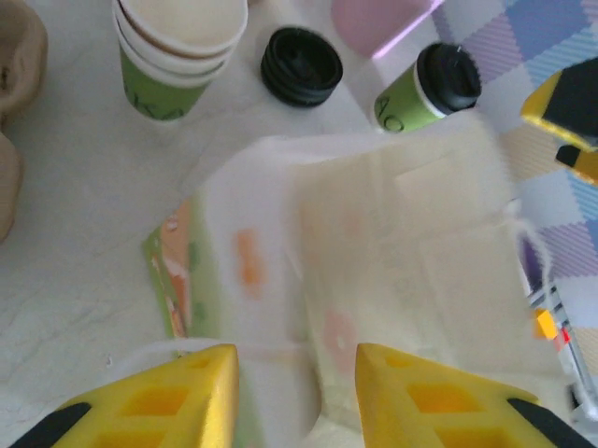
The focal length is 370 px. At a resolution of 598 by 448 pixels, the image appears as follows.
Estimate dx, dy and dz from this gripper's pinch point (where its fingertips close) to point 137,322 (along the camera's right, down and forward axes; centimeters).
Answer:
(-13.9, 5.1, 23.0)

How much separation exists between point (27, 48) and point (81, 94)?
0.063 m

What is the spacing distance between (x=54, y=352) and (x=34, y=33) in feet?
0.820

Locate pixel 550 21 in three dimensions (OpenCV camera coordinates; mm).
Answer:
(371, -295, 524)

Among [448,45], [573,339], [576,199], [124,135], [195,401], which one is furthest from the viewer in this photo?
[573,339]

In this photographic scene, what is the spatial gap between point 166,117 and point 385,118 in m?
0.272

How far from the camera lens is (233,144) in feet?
1.301

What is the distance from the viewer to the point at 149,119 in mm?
360

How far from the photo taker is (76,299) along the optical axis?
30.5 centimetres

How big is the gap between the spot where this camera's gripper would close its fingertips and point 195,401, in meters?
0.034

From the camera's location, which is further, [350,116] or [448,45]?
[350,116]

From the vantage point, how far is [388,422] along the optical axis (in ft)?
0.212

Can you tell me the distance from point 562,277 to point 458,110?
39.8 cm

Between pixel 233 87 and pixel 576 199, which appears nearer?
pixel 233 87

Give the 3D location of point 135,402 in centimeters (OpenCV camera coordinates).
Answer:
(-2.9, 3.3, 6.7)

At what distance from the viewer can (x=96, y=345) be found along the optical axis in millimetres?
306

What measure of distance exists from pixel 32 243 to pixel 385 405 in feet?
1.079

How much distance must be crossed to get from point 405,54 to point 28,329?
578 mm

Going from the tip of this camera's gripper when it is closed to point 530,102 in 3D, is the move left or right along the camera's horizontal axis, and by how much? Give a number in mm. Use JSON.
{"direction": "right", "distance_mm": 172}

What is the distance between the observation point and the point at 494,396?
2.51 inches

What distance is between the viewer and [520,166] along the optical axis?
2.017 ft

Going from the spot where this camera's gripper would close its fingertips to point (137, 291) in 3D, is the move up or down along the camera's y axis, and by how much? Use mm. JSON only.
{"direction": "down", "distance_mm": 25}

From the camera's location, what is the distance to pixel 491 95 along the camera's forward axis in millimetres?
621

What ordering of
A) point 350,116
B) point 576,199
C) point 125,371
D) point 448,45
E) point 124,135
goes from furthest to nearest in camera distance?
1. point 576,199
2. point 350,116
3. point 448,45
4. point 124,135
5. point 125,371

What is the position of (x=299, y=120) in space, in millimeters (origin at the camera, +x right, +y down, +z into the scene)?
(7, -126, 442)

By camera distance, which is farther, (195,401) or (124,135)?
(124,135)

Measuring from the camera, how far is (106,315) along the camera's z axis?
31.3cm
